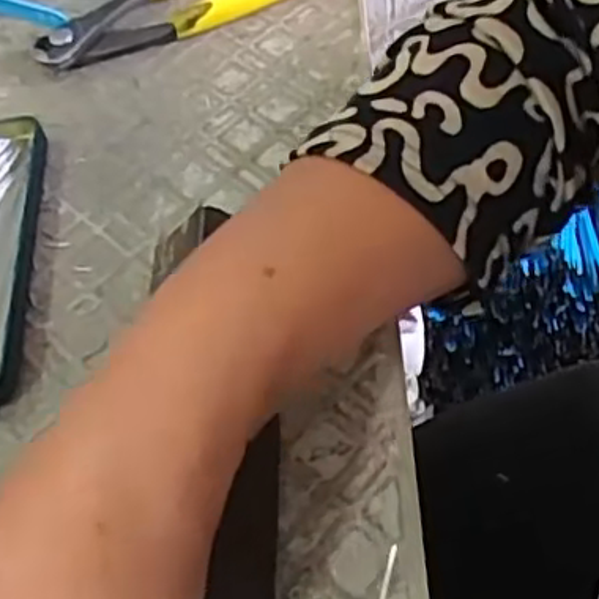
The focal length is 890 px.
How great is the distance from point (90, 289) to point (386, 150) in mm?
139

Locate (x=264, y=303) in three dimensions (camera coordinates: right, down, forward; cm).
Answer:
(-0.9, 0.0, 24.2)

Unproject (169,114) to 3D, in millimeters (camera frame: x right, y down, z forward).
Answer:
(-57, -82, 395)

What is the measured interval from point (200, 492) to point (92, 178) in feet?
0.625

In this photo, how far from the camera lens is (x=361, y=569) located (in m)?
0.282

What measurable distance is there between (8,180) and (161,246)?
0.078 metres

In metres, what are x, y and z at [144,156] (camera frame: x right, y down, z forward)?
(-0.065, -0.061, 0.382)

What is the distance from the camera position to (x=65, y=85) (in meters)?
0.409

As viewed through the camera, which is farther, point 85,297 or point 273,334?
point 85,297

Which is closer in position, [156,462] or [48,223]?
[156,462]

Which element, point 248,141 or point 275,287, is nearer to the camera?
point 275,287

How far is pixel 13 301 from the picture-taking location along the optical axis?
13.83 inches

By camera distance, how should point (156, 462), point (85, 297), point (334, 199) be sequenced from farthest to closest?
point (85, 297)
point (334, 199)
point (156, 462)

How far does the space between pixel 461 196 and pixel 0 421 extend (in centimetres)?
17.4

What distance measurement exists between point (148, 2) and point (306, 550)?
0.893 ft

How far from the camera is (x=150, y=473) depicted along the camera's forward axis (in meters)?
0.223

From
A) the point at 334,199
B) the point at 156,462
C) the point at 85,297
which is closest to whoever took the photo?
the point at 156,462

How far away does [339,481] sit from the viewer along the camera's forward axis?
0.298 meters

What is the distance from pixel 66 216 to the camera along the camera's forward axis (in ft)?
1.215

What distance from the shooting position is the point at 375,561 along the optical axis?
0.925 feet

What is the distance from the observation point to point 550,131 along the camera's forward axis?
28.0 cm

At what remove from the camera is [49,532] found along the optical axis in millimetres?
215

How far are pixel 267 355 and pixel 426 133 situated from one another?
0.084 meters
